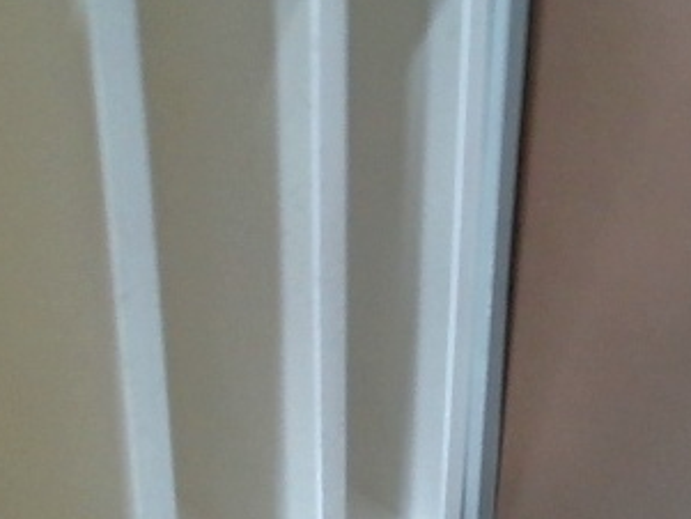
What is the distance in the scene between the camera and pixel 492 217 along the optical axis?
1.097 ft

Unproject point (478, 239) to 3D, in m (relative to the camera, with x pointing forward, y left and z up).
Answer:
(0.338, -0.051, 0.007)

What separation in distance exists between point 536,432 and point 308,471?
97 mm

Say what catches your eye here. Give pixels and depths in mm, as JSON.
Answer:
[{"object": "cabinet", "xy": [503, 210], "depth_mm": 337}]

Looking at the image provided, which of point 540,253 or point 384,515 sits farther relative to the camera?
point 384,515

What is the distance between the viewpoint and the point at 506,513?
37.3 centimetres

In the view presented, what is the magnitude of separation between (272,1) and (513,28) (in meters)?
0.088

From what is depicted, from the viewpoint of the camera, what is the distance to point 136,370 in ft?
0.851

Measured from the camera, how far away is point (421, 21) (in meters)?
0.325

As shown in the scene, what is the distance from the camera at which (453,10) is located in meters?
0.316

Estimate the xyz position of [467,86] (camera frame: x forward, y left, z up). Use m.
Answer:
(0.320, -0.044, 0.062)

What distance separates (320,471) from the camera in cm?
31.4

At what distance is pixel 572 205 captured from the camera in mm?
324

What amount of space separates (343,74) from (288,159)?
0.034 m

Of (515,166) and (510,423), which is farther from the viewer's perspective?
(510,423)

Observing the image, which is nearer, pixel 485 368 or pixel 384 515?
pixel 485 368

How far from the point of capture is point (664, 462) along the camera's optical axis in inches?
12.16
